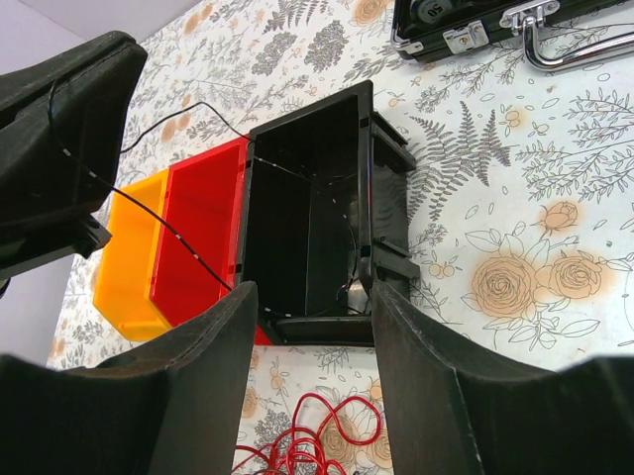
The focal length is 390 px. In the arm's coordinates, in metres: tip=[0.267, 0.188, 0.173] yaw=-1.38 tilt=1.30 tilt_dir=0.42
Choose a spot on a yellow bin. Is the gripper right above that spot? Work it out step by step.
Yellow bin: at (124, 277)
Spot straight below the gripper: (457, 331)
Gap right in the picture ~ -0.369 m
Gap up in the picture ~ 0.082 m
Picture right, in the arm's axes = (cos(yaw), sin(yaw)) = (cos(-1.38), sin(-1.38)) = (0.190, -0.982)
Picture up, in the arm's axes = (-sin(yaw), cos(yaw)) = (0.982, 0.190)
Move = gap right * picture right + gap up * picture up = -0.369 * (0.190, -0.982) + 0.082 * (0.982, 0.190) = (0.010, 0.378) m
New position = tip + move = (0.267, 0.188) + (0.010, 0.378) = (0.277, 0.566) m
Length of the move = sqrt(0.010**2 + 0.378**2) = 0.378 m
Lined up (within 0.02 m)? 0.378 >= 0.02, so no
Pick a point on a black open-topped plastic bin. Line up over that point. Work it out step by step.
Black open-topped plastic bin: at (329, 163)
Spot straight below the gripper: (457, 331)
Gap right in the picture ~ -0.097 m
Gap up in the picture ~ 0.159 m
Picture right, in the arm's axes = (cos(yaw), sin(yaw)) = (cos(-1.38), sin(-1.38)) = (0.190, -0.982)
Picture up, in the arm's axes = (-sin(yaw), cos(yaw)) = (0.982, 0.190)
Move = gap right * picture right + gap up * picture up = -0.097 * (0.190, -0.982) + 0.159 * (0.982, 0.190) = (0.138, 0.125) m
New position = tip + move = (0.267, 0.188) + (0.138, 0.125) = (0.405, 0.313) m
Length of the move = sqrt(0.138**2 + 0.125**2) = 0.186 m
Lined up before the move (within 0.02 m)? 0.186 >= 0.02, so no
